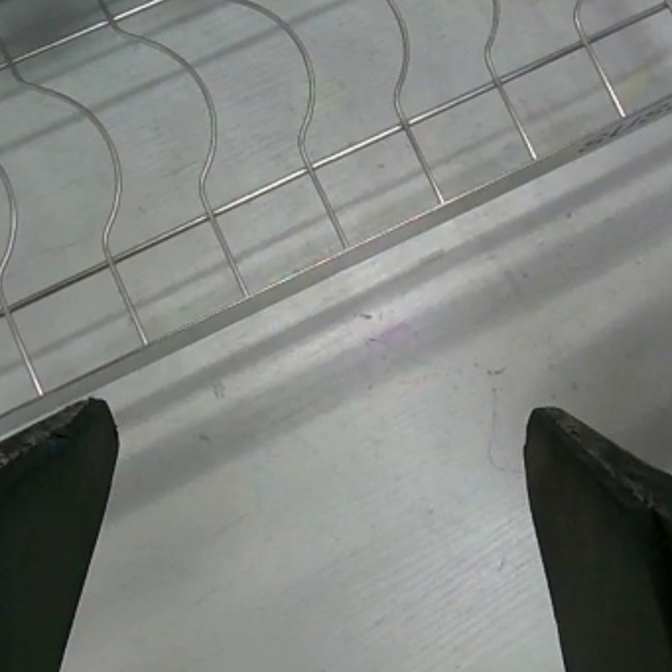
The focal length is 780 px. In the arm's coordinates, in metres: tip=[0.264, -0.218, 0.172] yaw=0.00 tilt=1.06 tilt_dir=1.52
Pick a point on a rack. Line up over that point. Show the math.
Rack: pixel (28, 170)
Where the gripper would land: (295, 449)
Error right in the picture ≈ -0.110 m
Error up in the picture ≈ 0.111 m
Picture right, in the arm's axes = (cos(yaw), sin(yaw)) = (cos(0.00), sin(0.00)) = (1.000, 0.000)
Picture up, in the arm's axes = (-sin(yaw), cos(yaw)) = (0.000, 1.000)
Move = error right × picture right + error up × picture up = -0.110 × (1.000, 0.000) + 0.111 × (0.000, 1.000) = (-0.110, 0.111) m
New position = tip + move = (0.264, -0.218) + (-0.110, 0.111) = (0.154, -0.107) m
Distance to move = √((-0.110)² + 0.111²) = 0.156 m
Already lined up (within 0.02 m)? 0.156 ≥ 0.02, so no
